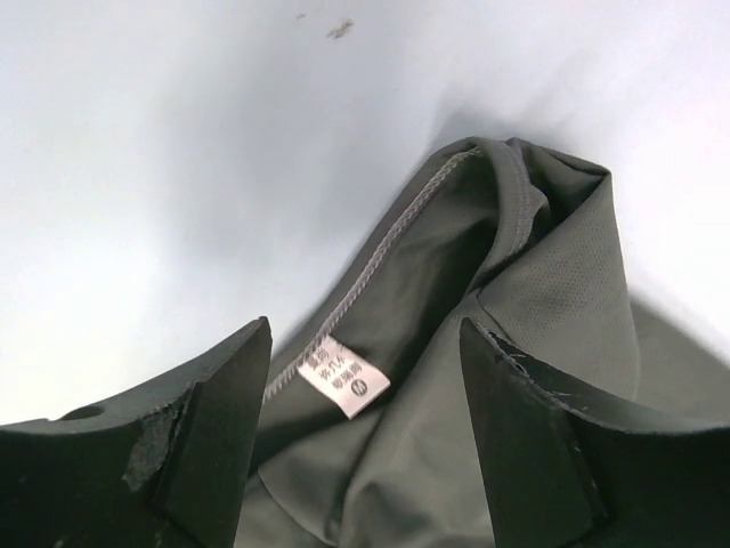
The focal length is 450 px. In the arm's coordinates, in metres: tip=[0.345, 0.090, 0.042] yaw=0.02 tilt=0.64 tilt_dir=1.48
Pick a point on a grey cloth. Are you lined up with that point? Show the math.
Grey cloth: at (500, 234)
Spot straight below the gripper: (358, 304)
Offset right in the picture ≈ 0.049 m
Offset up in the picture ≈ 0.030 m
Picture right, in the arm's axes = (cos(yaw), sin(yaw)) = (cos(0.02), sin(0.02)) = (1.000, 0.020)
Picture up, in the arm's axes = (-sin(yaw), cos(yaw)) = (-0.020, 1.000)
Move = offset right · picture right + offset up · picture up = 0.049 · (1.000, 0.020) + 0.030 · (-0.020, 1.000) = (0.048, 0.031) m
Target = tip + move = (0.345, 0.090) + (0.048, 0.031) = (0.393, 0.121) m
Distance to move = √(0.048² + 0.031²) = 0.057 m
Lined up (within 0.02 m)? 0.057 ≥ 0.02, so no
